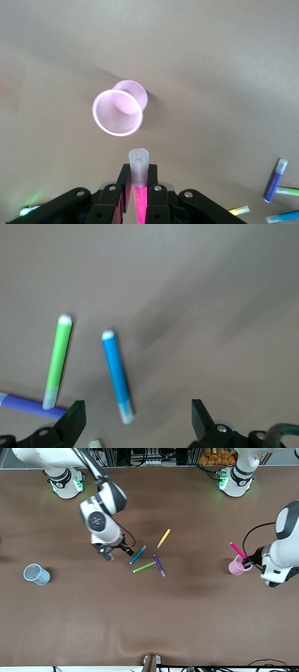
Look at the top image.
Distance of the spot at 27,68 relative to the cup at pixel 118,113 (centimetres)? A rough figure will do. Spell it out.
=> twenty-four centimetres
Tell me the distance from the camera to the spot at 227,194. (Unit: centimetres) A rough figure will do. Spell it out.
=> forty-eight centimetres
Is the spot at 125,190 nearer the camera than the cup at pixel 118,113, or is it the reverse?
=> the spot at 125,190
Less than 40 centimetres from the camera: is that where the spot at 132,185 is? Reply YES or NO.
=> YES
